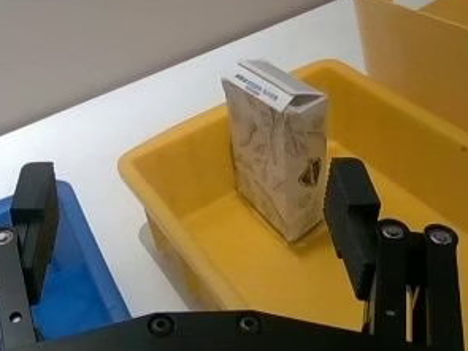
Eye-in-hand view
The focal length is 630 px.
What is the longest dimension of the white carton located at column 275, row 113? (in inches) Reply in plain English.
Answer: The longest measurement of the white carton located at column 275, row 113 is around 4.2 in.
